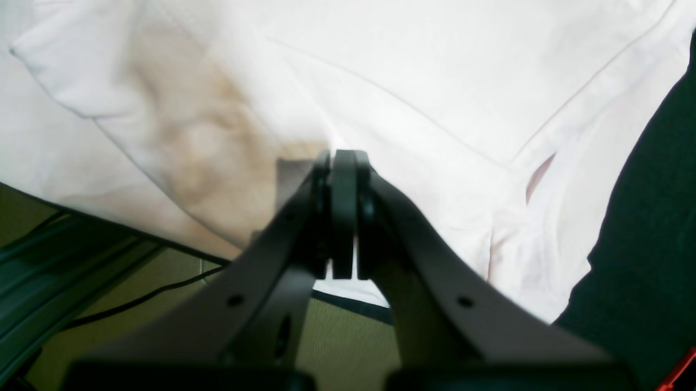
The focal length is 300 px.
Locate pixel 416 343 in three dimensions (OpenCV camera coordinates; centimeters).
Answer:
(1.6, 3.5, 7.1)

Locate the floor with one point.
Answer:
[132,314]

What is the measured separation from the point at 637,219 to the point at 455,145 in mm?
120

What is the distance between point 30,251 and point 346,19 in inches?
11.19

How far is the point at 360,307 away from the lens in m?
0.20

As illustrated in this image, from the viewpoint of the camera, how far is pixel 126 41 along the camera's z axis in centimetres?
13.6

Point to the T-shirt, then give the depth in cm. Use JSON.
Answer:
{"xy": [434, 81], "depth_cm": 14.3}

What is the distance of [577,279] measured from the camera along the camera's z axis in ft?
0.57

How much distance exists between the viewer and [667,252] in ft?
0.58

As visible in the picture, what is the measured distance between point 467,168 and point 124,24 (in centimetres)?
17.8

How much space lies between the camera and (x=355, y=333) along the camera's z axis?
1.02m

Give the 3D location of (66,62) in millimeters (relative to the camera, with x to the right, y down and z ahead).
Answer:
(-130, -61, 134)

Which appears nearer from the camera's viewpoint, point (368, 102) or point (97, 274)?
point (368, 102)

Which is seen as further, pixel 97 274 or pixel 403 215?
pixel 97 274

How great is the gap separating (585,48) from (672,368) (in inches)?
9.33

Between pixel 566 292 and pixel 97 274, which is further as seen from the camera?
pixel 97 274

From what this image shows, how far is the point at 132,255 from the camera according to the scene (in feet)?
0.97

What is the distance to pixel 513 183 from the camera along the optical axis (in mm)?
156

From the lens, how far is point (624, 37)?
5.34 inches
